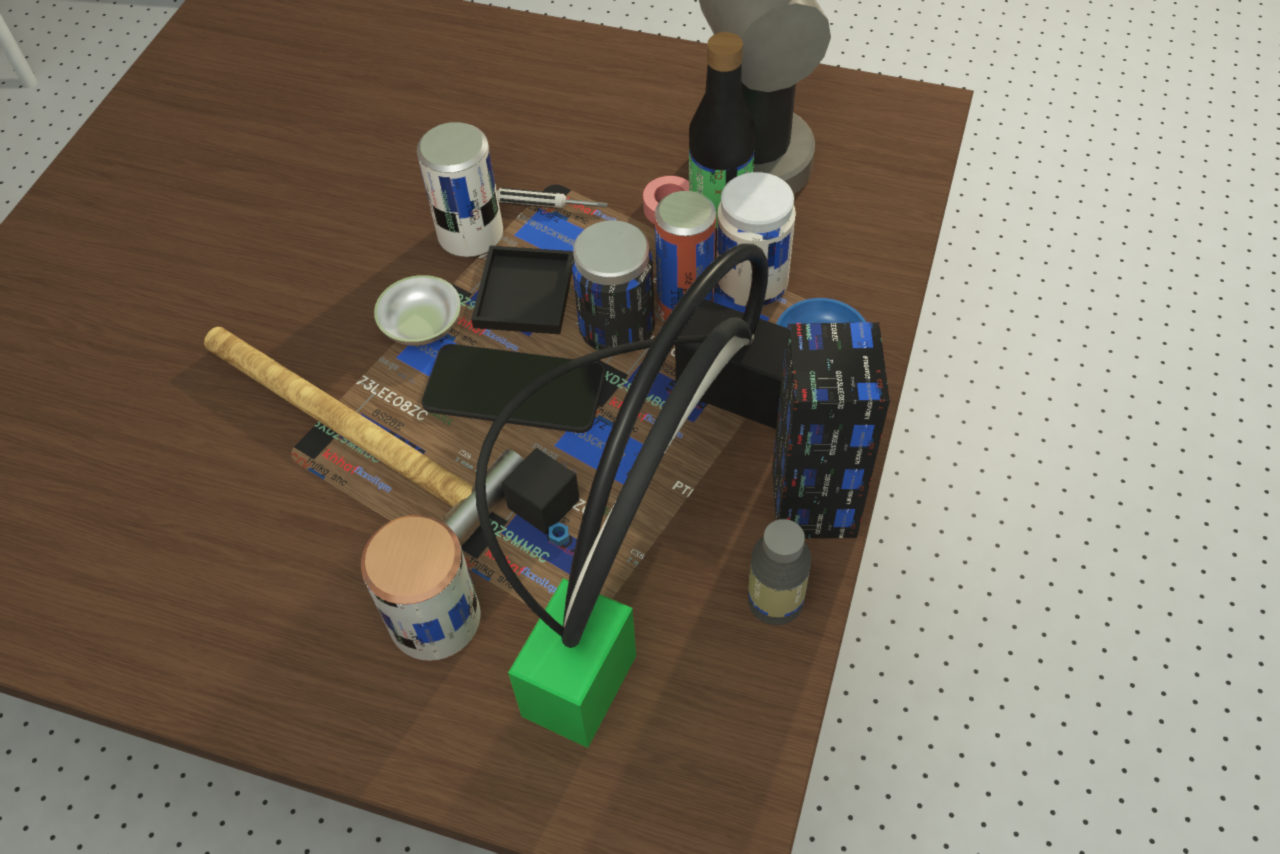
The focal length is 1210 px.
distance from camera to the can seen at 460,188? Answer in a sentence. The distance from the camera to the can seen at 460,188 is 1.119 meters.
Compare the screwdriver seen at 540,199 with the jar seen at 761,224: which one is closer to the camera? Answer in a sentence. Of the screwdriver seen at 540,199 and the jar seen at 761,224, the camera is closer to the jar.
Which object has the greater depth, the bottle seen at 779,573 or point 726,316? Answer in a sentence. Given the bottle seen at 779,573 and point 726,316, the farther one from the lens is point 726,316.
